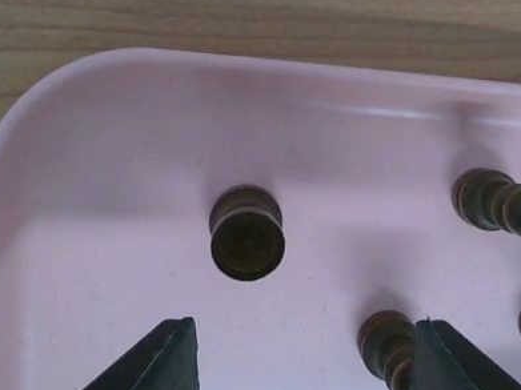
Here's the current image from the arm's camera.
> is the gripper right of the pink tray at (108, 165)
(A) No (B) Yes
B
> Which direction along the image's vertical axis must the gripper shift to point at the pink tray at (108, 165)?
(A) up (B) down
A
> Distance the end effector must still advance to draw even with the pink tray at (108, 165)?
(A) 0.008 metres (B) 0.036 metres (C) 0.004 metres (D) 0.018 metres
B
